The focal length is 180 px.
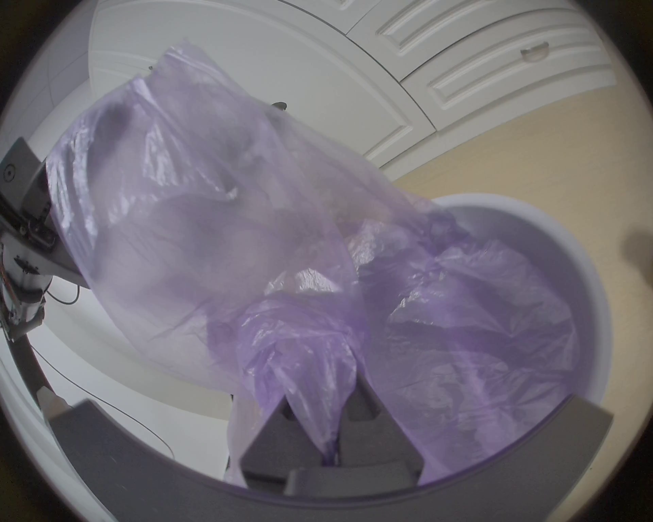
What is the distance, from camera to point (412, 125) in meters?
0.382

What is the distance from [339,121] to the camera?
1.437 ft

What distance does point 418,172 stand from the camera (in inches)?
19.28

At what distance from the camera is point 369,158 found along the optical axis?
1.704 ft

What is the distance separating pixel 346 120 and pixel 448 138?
0.988 feet

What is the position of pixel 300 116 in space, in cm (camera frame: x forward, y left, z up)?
(44.5, 8.1, 44.8)

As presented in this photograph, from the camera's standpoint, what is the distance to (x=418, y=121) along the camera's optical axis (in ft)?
1.202

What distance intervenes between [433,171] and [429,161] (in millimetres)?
57

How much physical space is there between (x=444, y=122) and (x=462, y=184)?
18.8cm

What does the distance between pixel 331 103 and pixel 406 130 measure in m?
0.223

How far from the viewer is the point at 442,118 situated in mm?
335

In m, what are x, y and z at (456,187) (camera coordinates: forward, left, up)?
(0.356, -0.323, 0.185)

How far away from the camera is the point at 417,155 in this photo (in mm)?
462

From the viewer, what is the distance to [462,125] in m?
0.328

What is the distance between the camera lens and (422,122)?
0.364 meters

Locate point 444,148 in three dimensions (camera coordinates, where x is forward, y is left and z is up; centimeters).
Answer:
(40.9, -35.3, 33.9)
